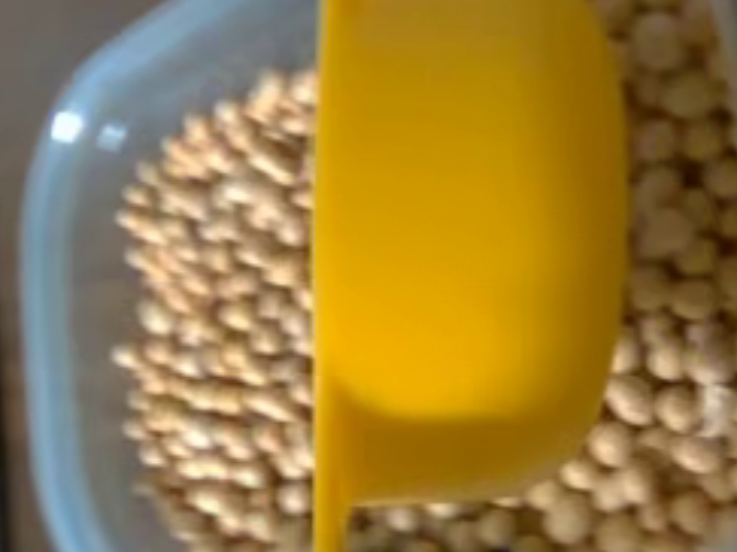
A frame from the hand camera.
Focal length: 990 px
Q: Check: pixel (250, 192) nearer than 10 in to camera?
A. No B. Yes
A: B
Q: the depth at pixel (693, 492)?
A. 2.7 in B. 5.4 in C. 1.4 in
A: B
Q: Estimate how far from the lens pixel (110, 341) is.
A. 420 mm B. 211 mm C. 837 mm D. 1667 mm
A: B
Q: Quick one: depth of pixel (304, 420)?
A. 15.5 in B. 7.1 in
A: B
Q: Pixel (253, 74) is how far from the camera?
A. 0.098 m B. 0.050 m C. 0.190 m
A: C
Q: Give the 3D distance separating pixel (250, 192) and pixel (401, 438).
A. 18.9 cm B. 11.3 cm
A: B
